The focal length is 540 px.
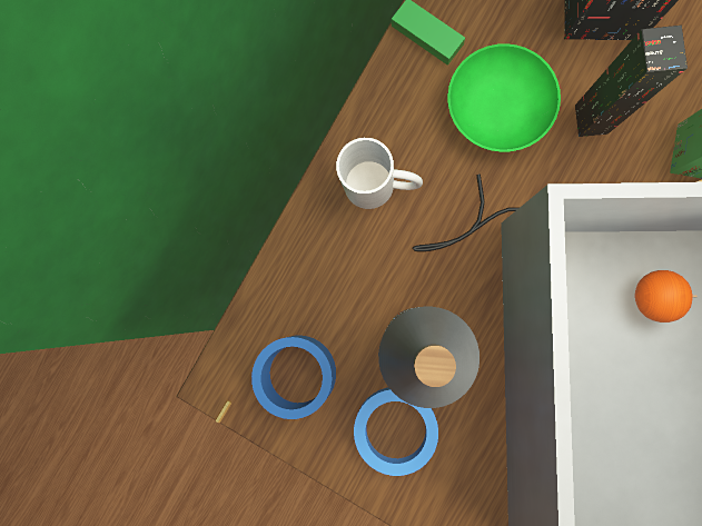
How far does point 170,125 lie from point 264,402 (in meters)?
0.359

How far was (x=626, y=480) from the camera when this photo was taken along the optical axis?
66.3cm

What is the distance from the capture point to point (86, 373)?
1591 millimetres

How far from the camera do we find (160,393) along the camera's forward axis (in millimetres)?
1568

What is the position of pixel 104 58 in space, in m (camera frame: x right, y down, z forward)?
(-0.231, -0.192, 0.513)

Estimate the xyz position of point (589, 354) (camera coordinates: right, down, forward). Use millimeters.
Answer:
(302, 116, 680)

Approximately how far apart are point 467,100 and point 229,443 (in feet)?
3.947

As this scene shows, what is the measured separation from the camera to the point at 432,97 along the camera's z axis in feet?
2.389

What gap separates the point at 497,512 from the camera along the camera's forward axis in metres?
0.676

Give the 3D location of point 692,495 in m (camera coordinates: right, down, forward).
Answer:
(0.420, 0.286, 0.655)

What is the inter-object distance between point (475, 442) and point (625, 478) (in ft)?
0.616

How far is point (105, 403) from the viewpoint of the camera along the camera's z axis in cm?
157.9

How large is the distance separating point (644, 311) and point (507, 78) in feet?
1.133

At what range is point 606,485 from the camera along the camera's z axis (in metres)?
0.665

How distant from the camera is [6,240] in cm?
52.0

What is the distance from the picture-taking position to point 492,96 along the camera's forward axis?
2.353ft
